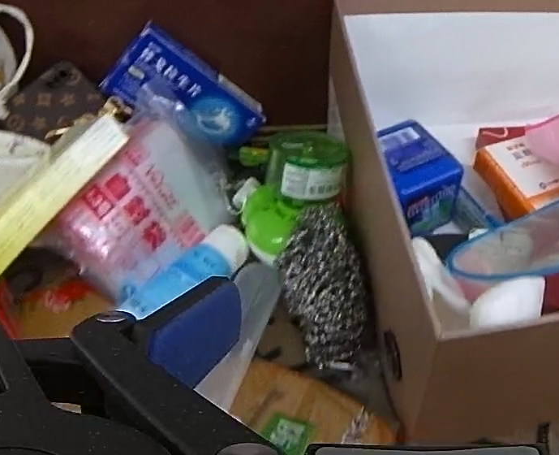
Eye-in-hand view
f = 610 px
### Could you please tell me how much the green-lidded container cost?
I'm sorry, but the photo can't tell me its price.

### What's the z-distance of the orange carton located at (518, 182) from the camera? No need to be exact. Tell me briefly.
Depth: 37 centimetres.

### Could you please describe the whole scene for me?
A cluttered collection of packets, bottles and small boxes lies beside an open brown box with a white interior. The open box already holds several items, including small packages. Part of a black gripper with a blue pad reaches in from the lower left.

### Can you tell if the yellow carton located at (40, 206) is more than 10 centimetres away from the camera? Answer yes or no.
yes

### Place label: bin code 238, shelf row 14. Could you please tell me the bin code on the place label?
The bin code on the place label is 238.

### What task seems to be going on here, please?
Probably sorting or picking up cluttered items

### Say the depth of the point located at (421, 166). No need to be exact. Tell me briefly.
About 37 centimetres.

